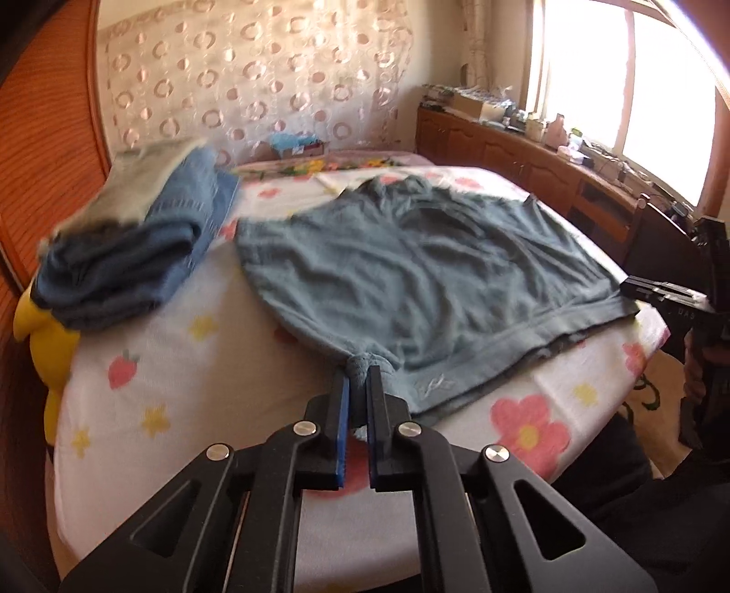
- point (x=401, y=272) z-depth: 24.2 cm
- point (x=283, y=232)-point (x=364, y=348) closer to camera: Point (x=364, y=348)
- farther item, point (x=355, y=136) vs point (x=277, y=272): Point (x=355, y=136)
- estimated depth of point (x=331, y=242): 26.8 cm
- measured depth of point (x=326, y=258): 25.1 cm
